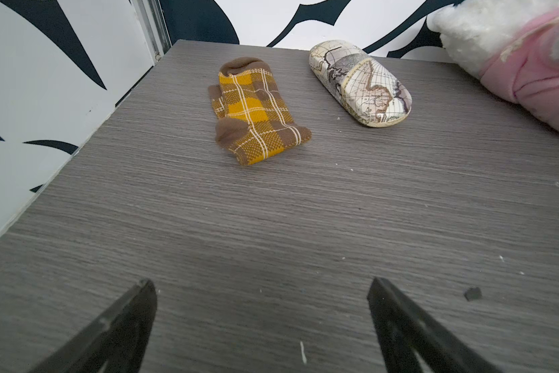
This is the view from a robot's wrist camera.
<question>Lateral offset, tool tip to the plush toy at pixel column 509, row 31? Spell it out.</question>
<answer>Right twenty-seven centimetres.</answer>
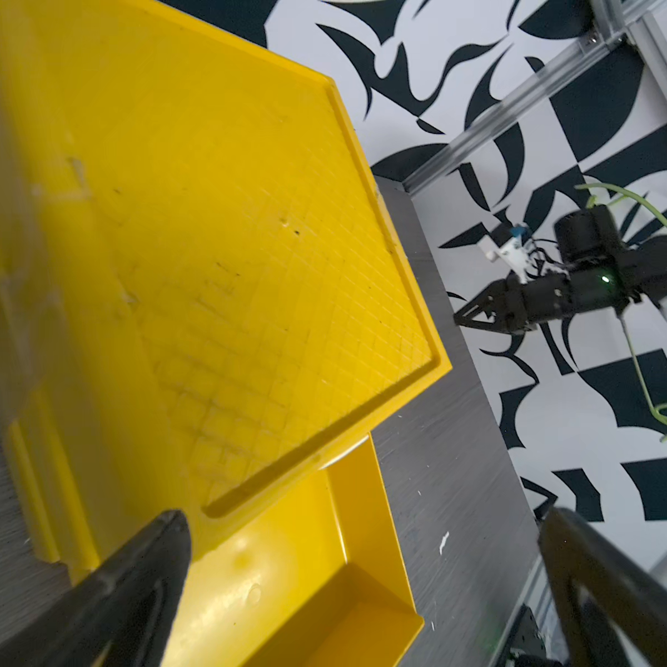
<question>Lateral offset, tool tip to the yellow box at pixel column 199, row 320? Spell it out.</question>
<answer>Left six centimetres.</answer>
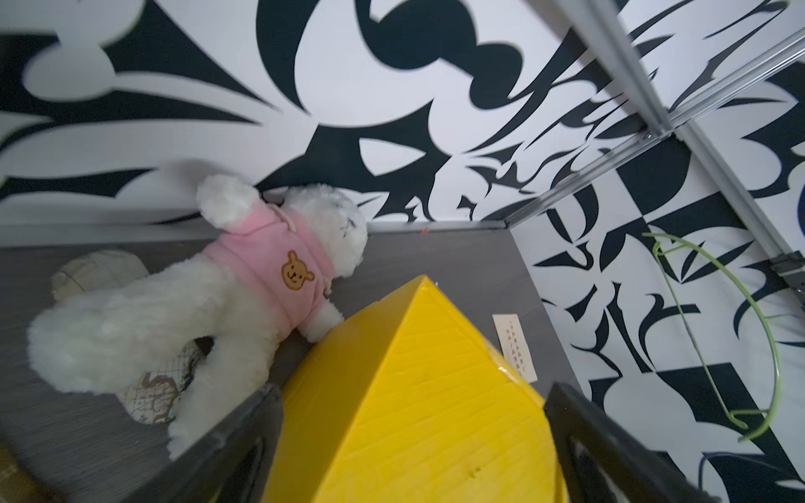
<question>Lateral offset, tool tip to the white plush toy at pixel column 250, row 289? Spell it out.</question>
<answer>Left sixteen centimetres.</answer>
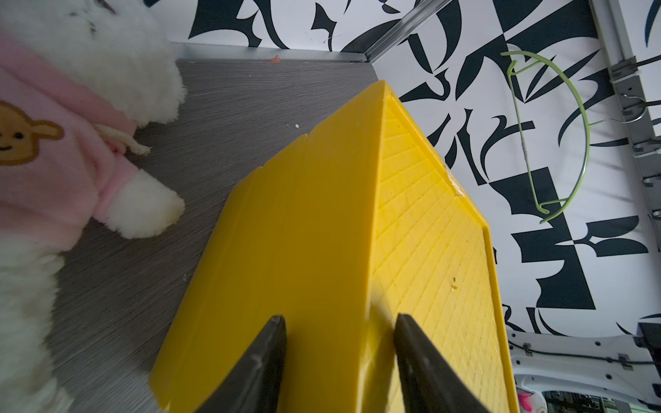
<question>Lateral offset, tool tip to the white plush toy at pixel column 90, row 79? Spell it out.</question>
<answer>Left sixteen centimetres.</answer>
